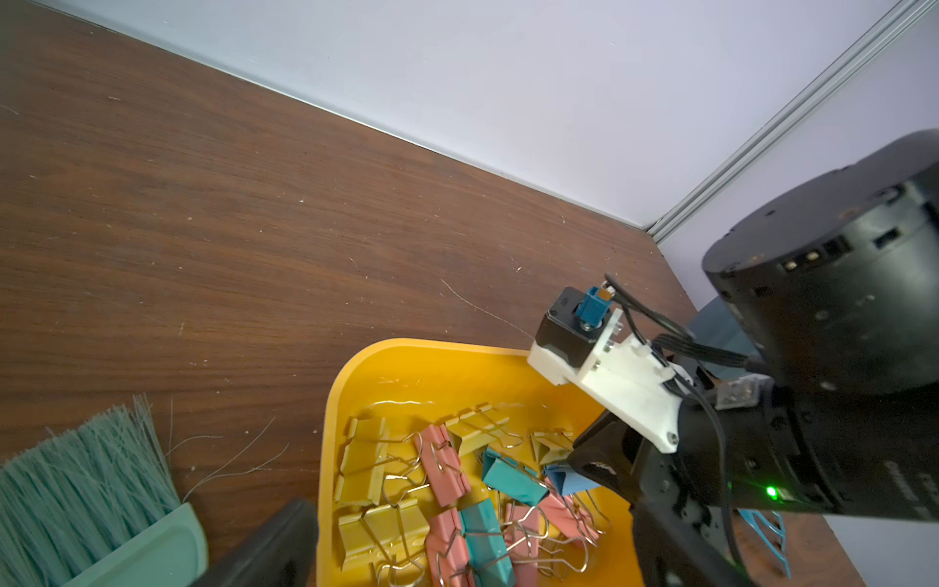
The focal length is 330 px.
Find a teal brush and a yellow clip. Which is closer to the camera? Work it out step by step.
Teal brush: at (96, 522), depth ≈ 16.2 cm
Yellow clip: at (360, 480), depth ≈ 21.4 cm
Compare the depths: 16.2 < 21.4
Answer: teal brush
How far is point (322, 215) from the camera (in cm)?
33.1
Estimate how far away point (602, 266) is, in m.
0.558
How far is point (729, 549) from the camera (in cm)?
16.3
